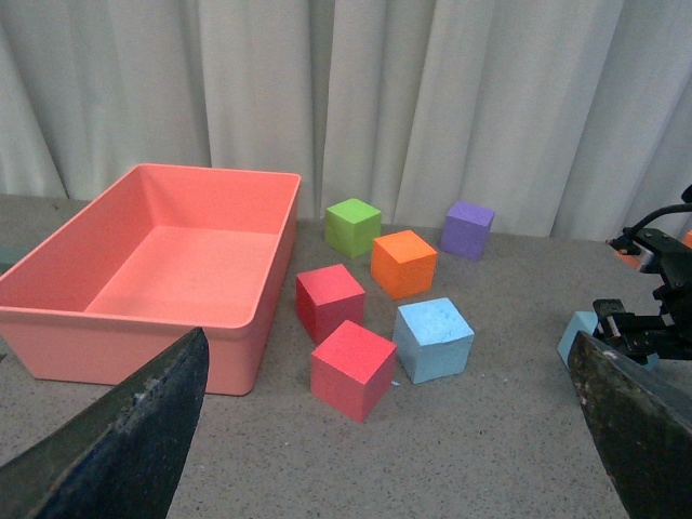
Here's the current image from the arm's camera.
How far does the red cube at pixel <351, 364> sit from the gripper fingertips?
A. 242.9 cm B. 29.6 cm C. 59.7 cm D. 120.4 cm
B. 29.6 cm
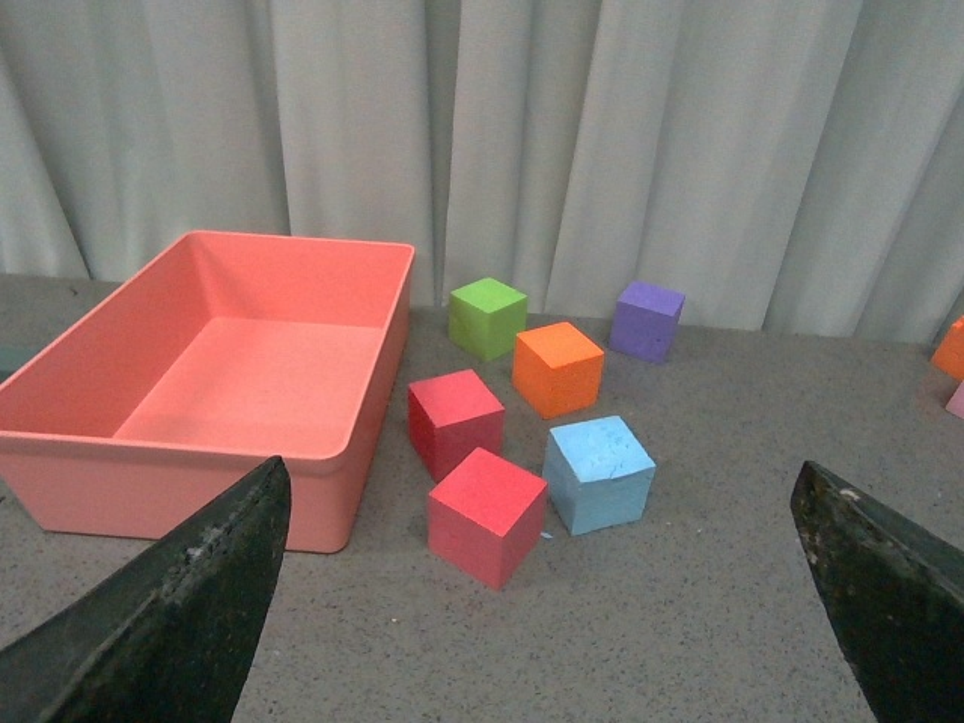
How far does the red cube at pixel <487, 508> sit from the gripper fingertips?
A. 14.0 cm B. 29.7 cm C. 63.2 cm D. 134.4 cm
B. 29.7 cm
